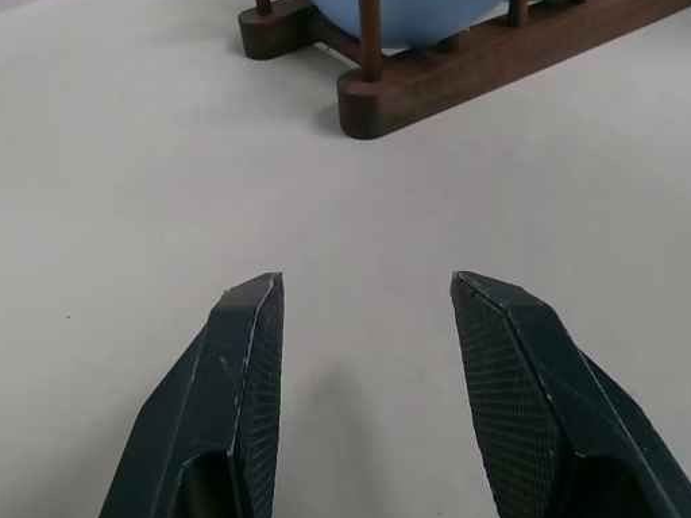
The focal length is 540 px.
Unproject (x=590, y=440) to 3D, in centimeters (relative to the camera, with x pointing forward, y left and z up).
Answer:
(6.3, -2.8, -2.1)

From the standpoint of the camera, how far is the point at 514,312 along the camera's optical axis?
0.079 m

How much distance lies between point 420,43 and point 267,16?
88mm

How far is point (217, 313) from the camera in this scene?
0.078m

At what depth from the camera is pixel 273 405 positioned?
0.087 meters

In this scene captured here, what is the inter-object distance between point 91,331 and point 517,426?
0.127m

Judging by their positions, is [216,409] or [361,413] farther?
[361,413]

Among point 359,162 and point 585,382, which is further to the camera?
point 359,162

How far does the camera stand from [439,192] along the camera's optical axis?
0.191m

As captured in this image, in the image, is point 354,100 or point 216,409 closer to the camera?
point 216,409

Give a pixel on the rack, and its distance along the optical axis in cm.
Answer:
(494, 47), 22.3 cm

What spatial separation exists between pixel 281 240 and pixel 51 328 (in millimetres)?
75

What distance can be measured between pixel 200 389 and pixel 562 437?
0.044 metres

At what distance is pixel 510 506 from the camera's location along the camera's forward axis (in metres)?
0.077

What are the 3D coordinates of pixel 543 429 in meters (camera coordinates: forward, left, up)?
(0.067, -0.024, -0.021)

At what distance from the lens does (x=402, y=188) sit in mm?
195

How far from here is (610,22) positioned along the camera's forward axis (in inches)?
9.93

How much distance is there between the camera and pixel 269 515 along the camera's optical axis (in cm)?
7.9
